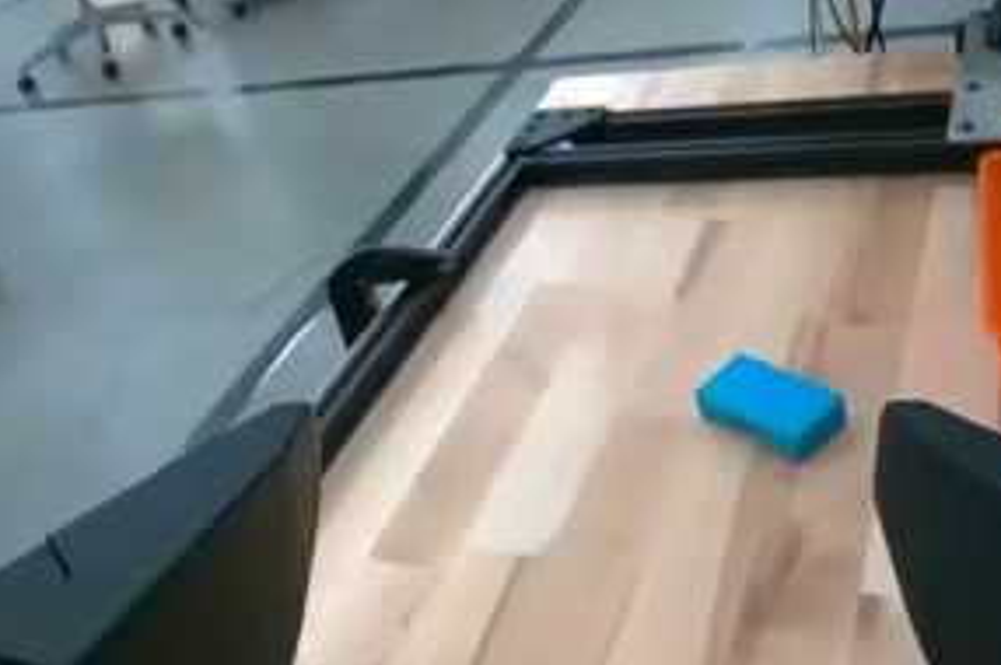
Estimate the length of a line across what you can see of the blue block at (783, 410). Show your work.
True size ≈ 6.2 cm
Opposite edges: (716, 377), (832, 435)
Apparent size = √((832 - 716)² + (435 - 377)²) = 130 px
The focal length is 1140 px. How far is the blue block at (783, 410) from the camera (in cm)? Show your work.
Depth = focal length · true size / apparent size = 1140 · 6.2 / 130 = 54.4 cm
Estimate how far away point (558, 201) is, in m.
0.779
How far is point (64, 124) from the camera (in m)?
4.237
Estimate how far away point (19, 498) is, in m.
2.253
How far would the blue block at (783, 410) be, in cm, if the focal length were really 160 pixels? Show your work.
Depth = focal length · true size / apparent size = 160 · 6.2 / 130 = 7.6 cm
